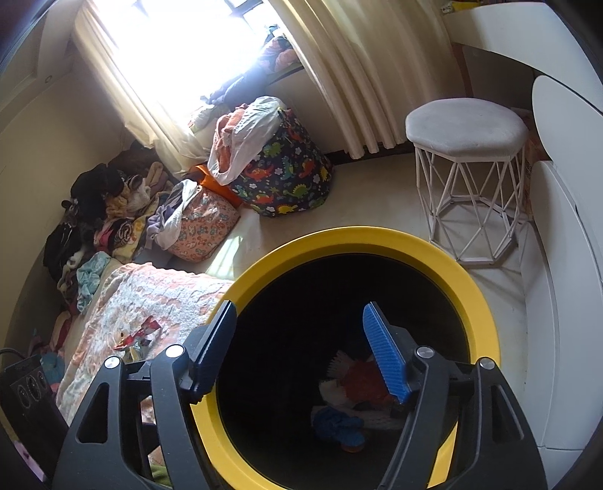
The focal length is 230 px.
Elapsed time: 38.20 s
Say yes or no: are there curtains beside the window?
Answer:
Yes, there are curtains.
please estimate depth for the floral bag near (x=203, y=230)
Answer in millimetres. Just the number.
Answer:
1367
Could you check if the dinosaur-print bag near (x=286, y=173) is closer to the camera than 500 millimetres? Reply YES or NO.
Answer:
NO
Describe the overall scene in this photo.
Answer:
A gripper with blue-padded fingers is held over a dark round container with a yellow rim and a few pieces of fabric inside. Around it is a bright room with a large pile of clothes, stuffed patterned bags and a stool with a padded seat. Sunlight comes through a window framed by cream curtains.
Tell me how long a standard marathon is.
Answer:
A standard marathon is about 42.2 kilometres long.
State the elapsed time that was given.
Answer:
38.20 s
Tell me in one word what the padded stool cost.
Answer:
Unknown
